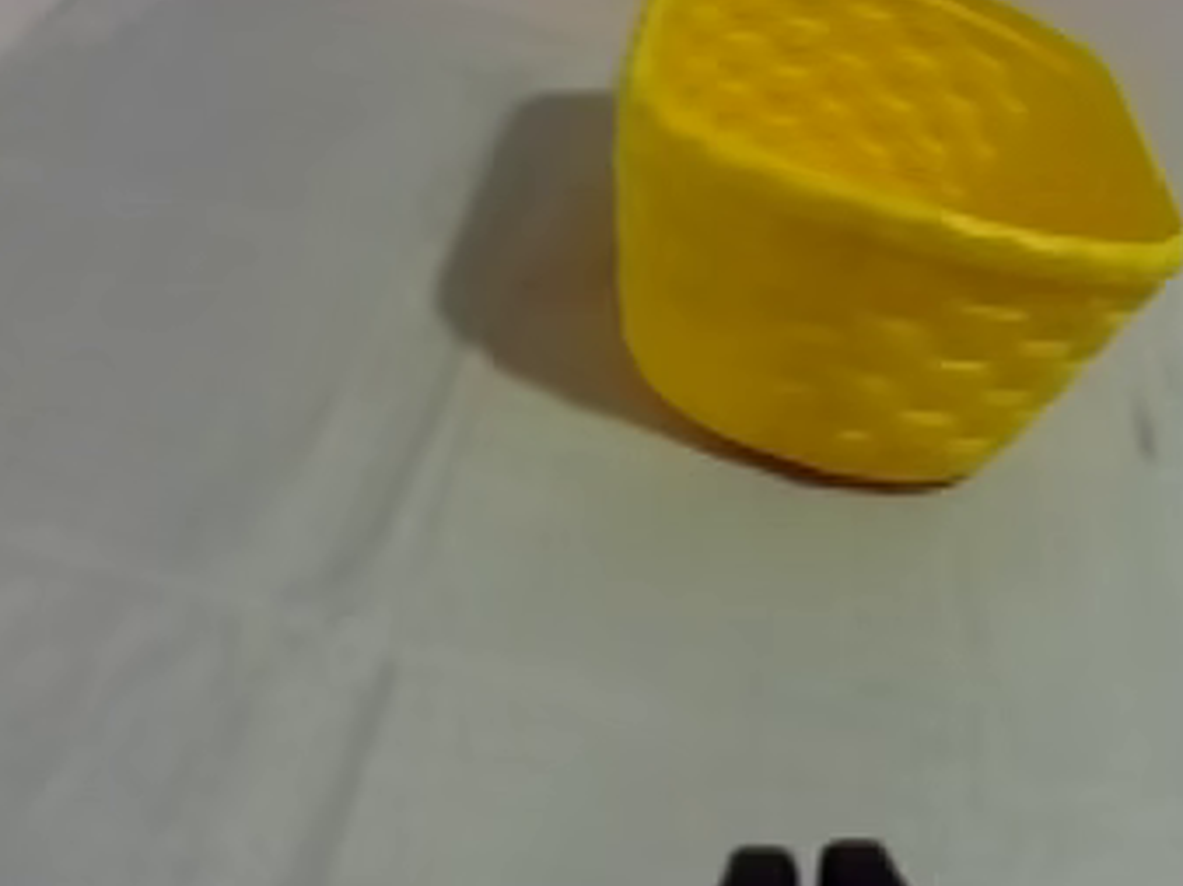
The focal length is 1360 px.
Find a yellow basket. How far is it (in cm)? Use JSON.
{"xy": [901, 225], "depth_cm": 36.9}
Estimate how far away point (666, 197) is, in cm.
39.0
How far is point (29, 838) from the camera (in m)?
0.283
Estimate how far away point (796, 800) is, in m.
0.363
